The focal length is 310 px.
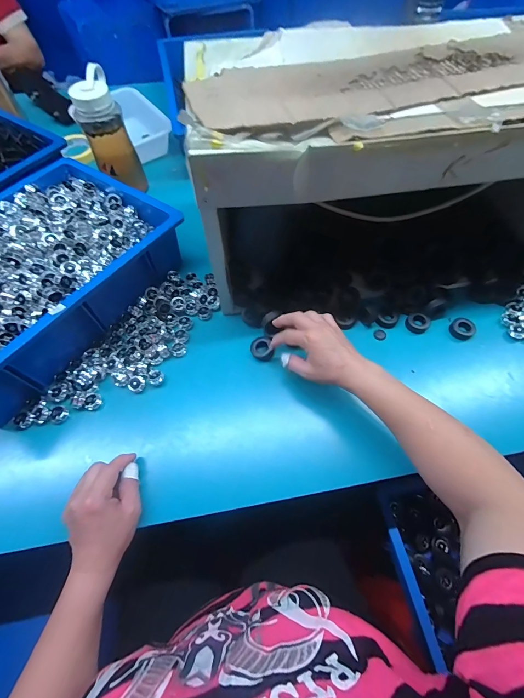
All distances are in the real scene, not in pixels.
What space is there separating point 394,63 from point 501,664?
61.6 cm

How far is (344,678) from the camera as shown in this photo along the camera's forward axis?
0.218 metres

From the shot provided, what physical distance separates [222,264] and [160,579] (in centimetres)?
51.4

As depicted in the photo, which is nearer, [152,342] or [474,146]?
[474,146]

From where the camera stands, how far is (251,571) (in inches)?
19.61

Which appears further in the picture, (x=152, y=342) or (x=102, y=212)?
(x=102, y=212)

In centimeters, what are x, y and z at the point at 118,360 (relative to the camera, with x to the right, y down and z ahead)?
(-23.3, 1.8, 49.9)

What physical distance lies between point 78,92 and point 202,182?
482 millimetres

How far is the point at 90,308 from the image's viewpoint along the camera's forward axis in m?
0.465

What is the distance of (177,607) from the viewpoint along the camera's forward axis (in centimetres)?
48.9

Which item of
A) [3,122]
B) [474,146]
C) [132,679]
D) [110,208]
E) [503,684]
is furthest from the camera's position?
[3,122]

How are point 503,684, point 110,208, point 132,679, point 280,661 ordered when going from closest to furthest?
point 503,684 → point 280,661 → point 132,679 → point 110,208

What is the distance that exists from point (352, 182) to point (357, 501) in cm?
83.0

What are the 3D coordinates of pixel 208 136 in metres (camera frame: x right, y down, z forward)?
(-0.055, -0.219, 0.315)

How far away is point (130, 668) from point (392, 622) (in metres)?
0.592

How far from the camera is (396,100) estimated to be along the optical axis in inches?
14.48

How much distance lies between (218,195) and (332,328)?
225 mm

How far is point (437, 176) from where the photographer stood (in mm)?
370

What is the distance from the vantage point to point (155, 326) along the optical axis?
52.0 centimetres

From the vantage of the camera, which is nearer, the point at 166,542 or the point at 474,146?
the point at 474,146

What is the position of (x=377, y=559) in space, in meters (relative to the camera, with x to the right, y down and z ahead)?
(0.292, 0.534, 0.777)

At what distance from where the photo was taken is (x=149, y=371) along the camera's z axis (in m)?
0.485

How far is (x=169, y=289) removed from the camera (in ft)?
1.848
